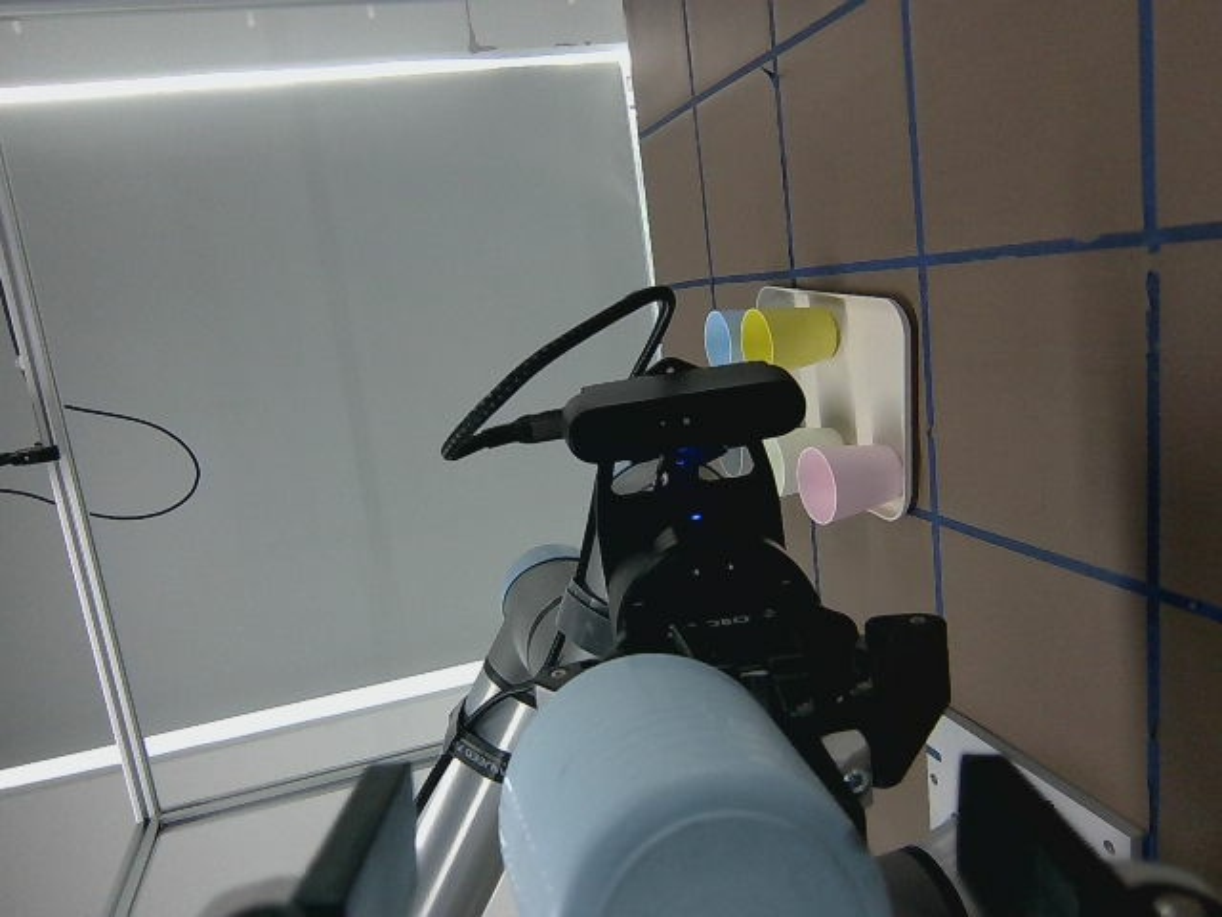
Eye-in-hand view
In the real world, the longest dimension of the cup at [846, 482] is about 0.100 m.
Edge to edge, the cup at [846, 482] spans 0.067 m.
